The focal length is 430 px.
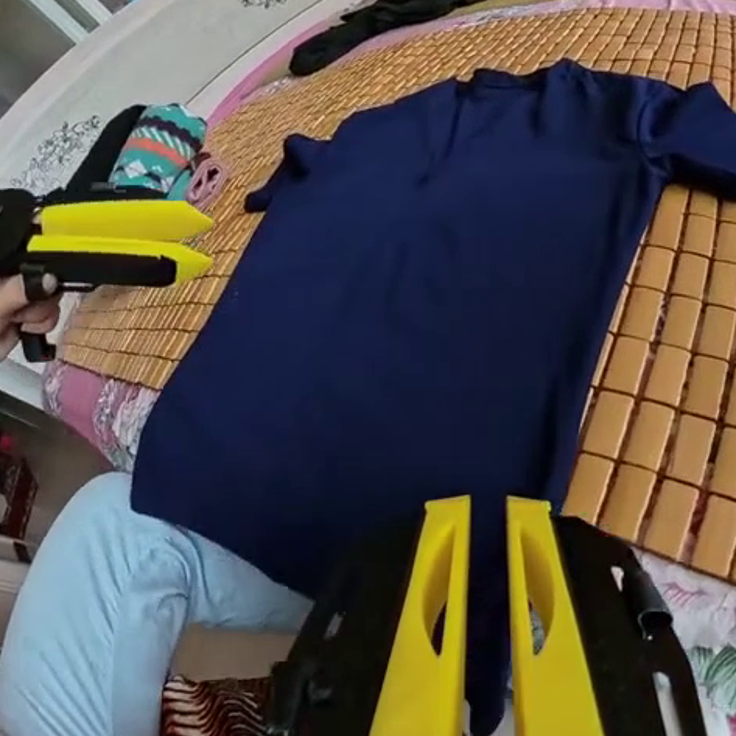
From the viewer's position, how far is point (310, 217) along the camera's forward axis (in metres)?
0.491

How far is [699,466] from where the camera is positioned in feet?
0.557

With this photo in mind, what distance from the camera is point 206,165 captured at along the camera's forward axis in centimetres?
76.4

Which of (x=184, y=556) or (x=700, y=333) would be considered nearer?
(x=700, y=333)

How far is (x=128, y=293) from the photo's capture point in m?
0.796

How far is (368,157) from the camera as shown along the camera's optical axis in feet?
1.646

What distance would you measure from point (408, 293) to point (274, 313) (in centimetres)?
14.7

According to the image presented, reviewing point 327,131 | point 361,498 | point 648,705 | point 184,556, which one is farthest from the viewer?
point 327,131

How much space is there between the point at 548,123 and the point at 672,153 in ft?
0.526

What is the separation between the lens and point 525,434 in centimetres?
23.2

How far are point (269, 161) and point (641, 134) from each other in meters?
0.576

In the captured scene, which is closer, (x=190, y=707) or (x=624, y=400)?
(x=624, y=400)

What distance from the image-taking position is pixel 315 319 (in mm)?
395

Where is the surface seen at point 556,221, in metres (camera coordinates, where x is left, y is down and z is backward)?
(-0.133, -0.117, -0.309)

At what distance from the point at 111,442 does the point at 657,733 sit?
0.667m

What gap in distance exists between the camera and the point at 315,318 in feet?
1.300

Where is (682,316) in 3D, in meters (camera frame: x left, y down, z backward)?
(-0.180, -0.042, -0.217)

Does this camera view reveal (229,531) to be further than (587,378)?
Yes

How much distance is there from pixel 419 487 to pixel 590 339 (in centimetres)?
13.4

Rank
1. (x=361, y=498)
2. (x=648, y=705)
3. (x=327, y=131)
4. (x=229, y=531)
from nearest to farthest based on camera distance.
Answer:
(x=648, y=705) → (x=361, y=498) → (x=229, y=531) → (x=327, y=131)

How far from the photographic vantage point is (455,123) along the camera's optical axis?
1.560ft

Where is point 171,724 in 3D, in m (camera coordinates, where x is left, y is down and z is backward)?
(0.205, 0.294, -0.297)

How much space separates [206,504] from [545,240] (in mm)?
359
